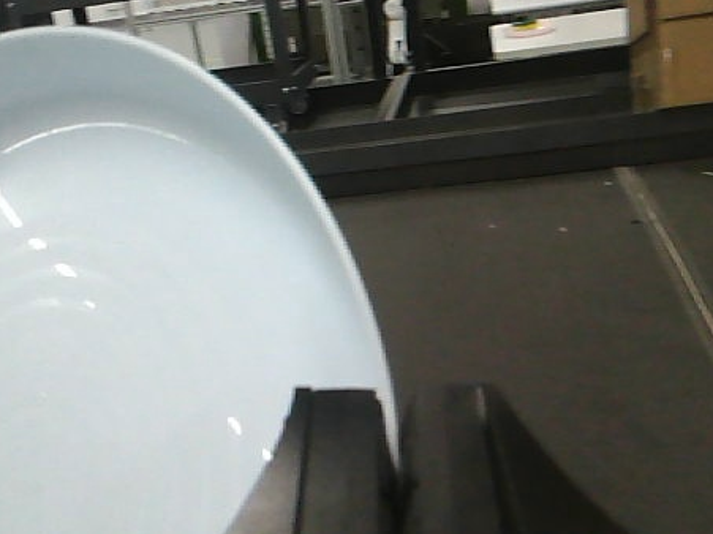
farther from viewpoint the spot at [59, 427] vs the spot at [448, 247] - the spot at [448, 247]
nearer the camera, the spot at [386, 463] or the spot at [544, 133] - the spot at [386, 463]
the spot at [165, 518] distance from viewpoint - 17.1cm
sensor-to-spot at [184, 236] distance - 18.2cm
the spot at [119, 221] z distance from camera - 18.7cm
